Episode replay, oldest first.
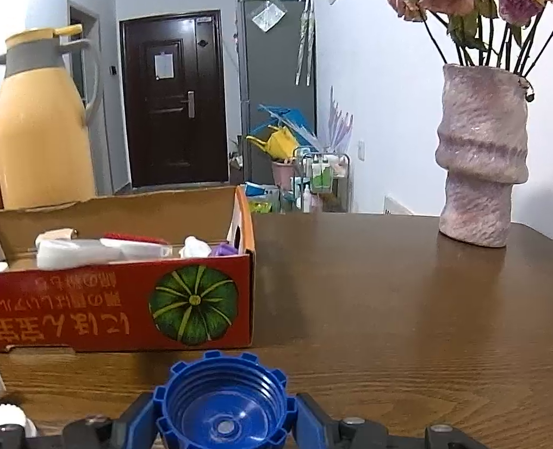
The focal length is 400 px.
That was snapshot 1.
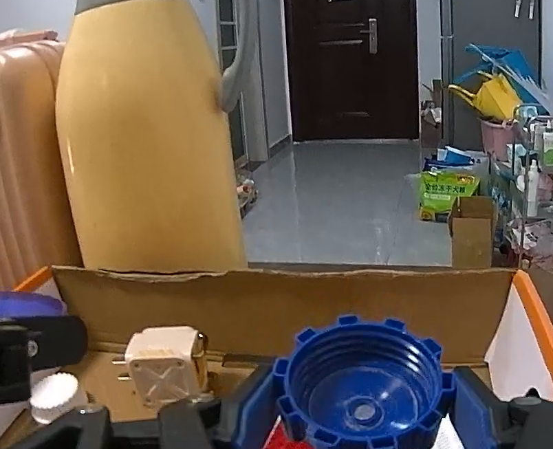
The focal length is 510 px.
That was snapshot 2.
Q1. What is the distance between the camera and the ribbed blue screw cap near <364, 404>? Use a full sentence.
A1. The estimated depth of the ribbed blue screw cap near <364, 404> from the camera is 13.3 cm.

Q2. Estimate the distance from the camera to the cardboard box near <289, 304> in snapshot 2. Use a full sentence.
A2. Judging by eye, the cardboard box near <289, 304> in snapshot 2 is 31.5 cm from the camera.

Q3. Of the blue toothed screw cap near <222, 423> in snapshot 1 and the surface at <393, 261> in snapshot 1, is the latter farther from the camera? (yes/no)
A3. Yes

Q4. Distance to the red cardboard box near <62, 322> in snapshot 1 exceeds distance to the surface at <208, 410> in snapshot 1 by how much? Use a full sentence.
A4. The camera's distance to the red cardboard box near <62, 322> in snapshot 1 is greater than its distance to the surface at <208, 410> in snapshot 1 by 11.7 cm.

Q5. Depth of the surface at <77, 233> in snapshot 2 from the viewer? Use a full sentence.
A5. The surface at <77, 233> in snapshot 2 has a depth from the camera of 40.1 cm.

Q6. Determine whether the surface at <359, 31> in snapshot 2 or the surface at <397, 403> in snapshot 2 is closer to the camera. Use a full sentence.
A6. Comparing how far the surface at <359, 31> in snapshot 2 and the surface at <397, 403> in snapshot 2 are from the camera, the nearer is the surface at <397, 403> in snapshot 2.

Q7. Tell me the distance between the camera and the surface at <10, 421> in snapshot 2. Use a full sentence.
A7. The depth of the surface at <10, 421> in snapshot 2 is 28.6 cm.

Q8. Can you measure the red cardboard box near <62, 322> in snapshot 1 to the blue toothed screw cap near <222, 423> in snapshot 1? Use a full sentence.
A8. The red cardboard box near <62, 322> in snapshot 1 and the blue toothed screw cap near <222, 423> in snapshot 1 sit about 17.7 cm from each other.

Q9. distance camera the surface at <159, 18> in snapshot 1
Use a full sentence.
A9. The image puts the surface at <159, 18> in snapshot 1 at a depth of 417.6 cm.

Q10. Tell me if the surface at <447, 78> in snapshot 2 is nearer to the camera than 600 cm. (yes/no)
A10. Yes

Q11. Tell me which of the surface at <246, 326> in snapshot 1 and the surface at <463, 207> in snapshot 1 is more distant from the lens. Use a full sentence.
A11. For the surface at <246, 326> in snapshot 1 versus the surface at <463, 207> in snapshot 1, the deeper object is the surface at <463, 207> in snapshot 1.

